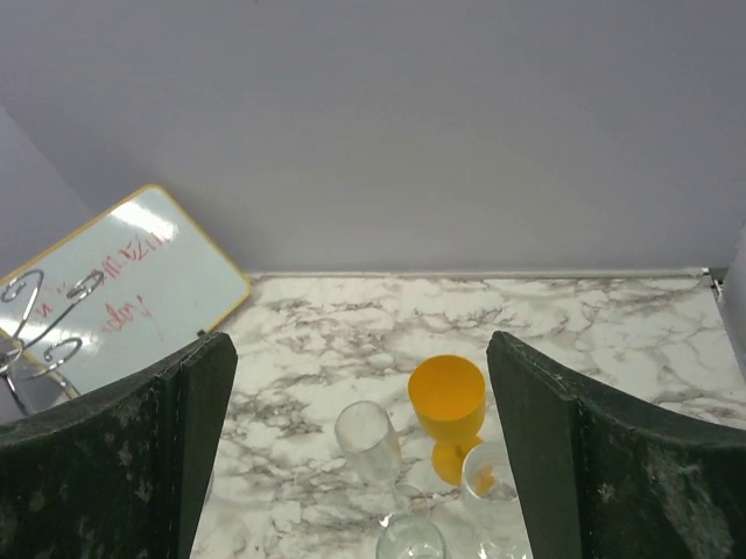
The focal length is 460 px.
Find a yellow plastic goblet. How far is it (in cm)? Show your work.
Pixel: (447, 384)
Edge pixels: (419, 420), (483, 420)
Size in pixels = 483 − 419 = 64 px
Real size ≈ 6.8 cm
Depth = focal length × real size ÷ size in pixels = 460 × 6.8 ÷ 64 = 48.9 cm
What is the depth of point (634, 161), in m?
0.638
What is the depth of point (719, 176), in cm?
62.8
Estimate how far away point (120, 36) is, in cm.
66.5
